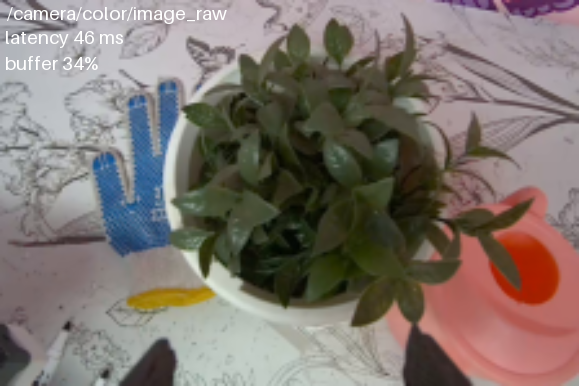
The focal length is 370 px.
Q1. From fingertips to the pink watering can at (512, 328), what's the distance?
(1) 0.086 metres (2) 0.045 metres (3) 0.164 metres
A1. 3

